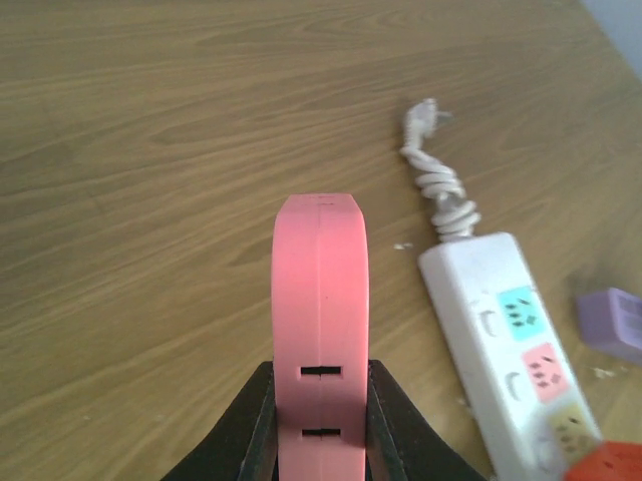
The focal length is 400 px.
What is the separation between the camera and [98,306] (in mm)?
196

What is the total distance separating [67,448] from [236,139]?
0.195m

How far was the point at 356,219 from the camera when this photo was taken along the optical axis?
7.0 cm

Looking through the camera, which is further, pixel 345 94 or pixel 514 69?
pixel 514 69

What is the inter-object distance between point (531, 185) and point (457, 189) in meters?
0.147

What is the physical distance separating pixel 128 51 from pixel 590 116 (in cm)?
54.4

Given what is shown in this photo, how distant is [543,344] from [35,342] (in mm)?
306

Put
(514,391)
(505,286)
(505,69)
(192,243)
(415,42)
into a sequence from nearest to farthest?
(192,243), (514,391), (505,286), (415,42), (505,69)

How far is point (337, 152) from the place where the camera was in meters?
0.301

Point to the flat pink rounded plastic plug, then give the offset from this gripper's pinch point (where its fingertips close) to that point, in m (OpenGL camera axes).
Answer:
(321, 272), offset (0.000, 0.030, 0.030)

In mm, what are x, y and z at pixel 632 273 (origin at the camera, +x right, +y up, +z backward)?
(334, -30, -415)

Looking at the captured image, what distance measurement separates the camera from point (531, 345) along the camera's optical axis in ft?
0.886

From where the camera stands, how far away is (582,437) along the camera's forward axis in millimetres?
259

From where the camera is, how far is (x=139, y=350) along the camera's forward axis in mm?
197

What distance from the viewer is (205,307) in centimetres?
21.8

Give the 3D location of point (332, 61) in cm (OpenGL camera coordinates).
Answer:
(1.1, 15.8, -33.7)

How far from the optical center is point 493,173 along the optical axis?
37.4cm

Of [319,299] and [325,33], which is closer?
[319,299]
